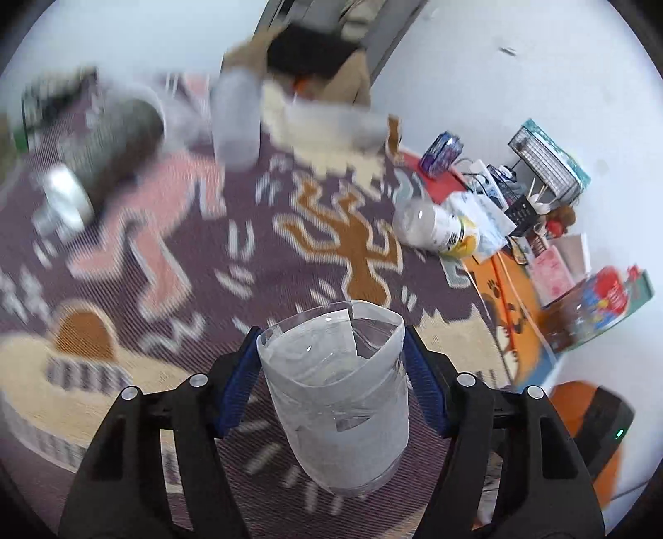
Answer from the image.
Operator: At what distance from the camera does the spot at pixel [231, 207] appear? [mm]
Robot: The spot at pixel [231, 207] sits about 246 millimeters away.
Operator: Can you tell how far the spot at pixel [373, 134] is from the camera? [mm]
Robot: Depth: 402 millimeters.
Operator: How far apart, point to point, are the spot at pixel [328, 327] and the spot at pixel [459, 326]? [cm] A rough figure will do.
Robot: ~25 centimeters
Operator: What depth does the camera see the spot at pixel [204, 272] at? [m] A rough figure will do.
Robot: 0.20 meters.
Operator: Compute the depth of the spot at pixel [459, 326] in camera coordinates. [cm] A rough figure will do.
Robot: Somewhere near 30 centimeters.
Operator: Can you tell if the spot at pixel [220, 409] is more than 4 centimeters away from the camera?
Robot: yes
